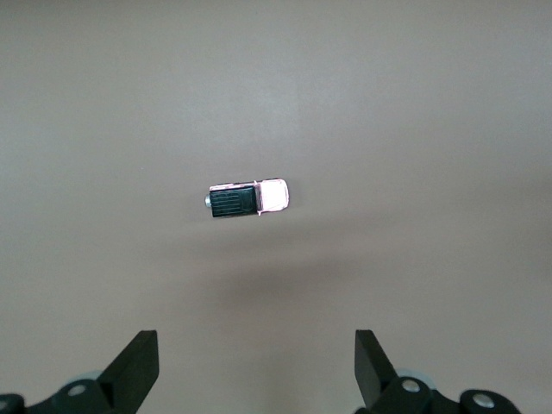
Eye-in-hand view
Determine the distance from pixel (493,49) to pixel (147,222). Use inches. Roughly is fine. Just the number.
25
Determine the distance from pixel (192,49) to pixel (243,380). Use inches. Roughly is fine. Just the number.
23
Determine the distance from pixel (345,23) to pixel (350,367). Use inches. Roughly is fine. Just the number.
23
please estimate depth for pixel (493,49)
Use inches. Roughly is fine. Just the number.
21
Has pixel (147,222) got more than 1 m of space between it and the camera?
No.
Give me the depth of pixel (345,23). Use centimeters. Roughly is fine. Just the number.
52
